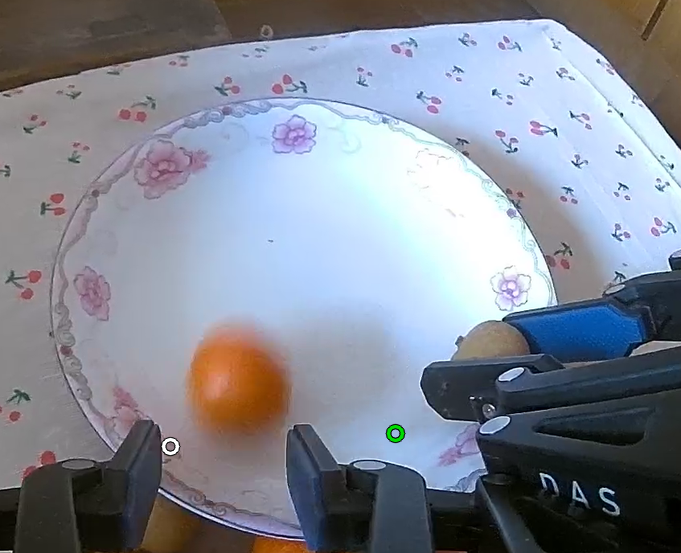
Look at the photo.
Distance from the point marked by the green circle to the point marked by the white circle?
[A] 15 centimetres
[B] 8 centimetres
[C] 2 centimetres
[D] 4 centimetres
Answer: [B] 8 centimetres
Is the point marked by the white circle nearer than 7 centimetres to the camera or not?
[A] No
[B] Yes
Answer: [A] No
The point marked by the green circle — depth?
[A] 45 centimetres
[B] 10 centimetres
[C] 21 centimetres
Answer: [C] 21 centimetres
